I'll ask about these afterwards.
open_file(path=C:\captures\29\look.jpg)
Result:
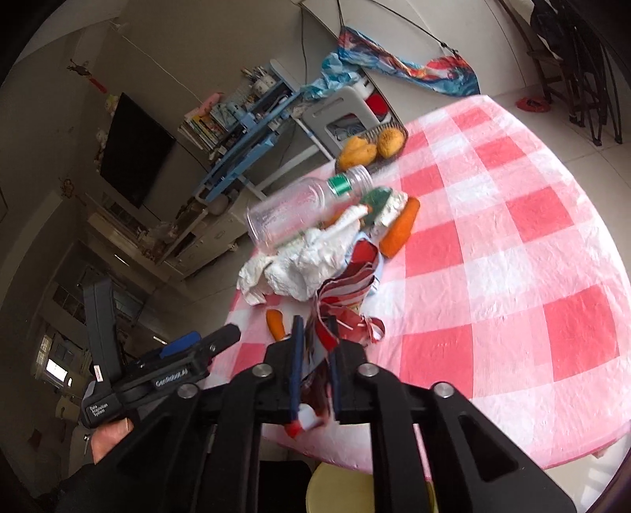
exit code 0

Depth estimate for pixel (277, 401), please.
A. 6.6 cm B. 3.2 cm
A. 6.6 cm

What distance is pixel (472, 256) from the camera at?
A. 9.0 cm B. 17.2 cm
B. 17.2 cm

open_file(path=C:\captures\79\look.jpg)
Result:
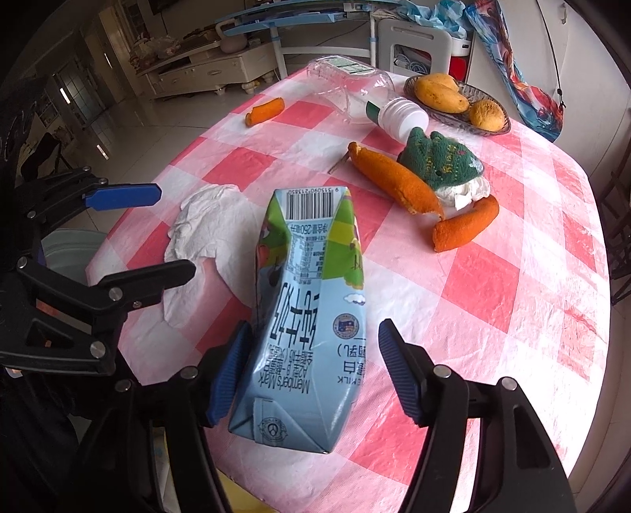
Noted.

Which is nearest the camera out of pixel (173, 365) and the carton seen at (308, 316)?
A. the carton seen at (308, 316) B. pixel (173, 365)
A. the carton seen at (308, 316)

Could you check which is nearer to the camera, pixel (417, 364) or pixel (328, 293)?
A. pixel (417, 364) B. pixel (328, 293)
A. pixel (417, 364)

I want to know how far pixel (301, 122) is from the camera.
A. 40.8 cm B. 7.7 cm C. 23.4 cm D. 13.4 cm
C. 23.4 cm

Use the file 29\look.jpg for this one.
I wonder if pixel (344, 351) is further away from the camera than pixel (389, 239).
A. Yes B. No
B. No

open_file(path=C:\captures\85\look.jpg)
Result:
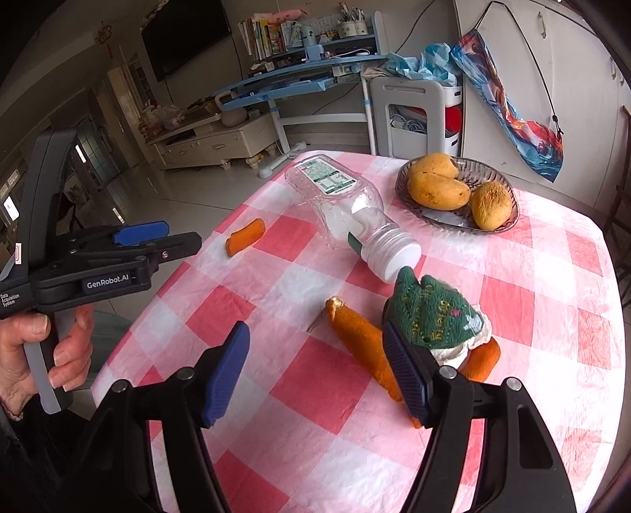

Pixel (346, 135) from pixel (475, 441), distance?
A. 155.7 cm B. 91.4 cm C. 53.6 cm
A. 155.7 cm

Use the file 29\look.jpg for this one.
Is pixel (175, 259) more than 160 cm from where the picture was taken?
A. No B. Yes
B. Yes

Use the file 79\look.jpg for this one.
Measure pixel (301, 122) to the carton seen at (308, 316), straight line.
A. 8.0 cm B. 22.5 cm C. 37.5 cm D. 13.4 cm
B. 22.5 cm

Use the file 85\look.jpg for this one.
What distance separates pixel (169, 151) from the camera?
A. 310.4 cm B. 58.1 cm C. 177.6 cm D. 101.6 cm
C. 177.6 cm

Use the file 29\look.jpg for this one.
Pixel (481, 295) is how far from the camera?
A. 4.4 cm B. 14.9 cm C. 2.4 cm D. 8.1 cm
B. 14.9 cm

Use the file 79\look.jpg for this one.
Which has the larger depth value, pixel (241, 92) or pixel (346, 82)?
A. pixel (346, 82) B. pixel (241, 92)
B. pixel (241, 92)

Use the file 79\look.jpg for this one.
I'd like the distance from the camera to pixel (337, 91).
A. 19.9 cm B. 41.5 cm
A. 19.9 cm

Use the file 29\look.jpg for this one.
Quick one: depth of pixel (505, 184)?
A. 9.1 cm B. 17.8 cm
B. 17.8 cm

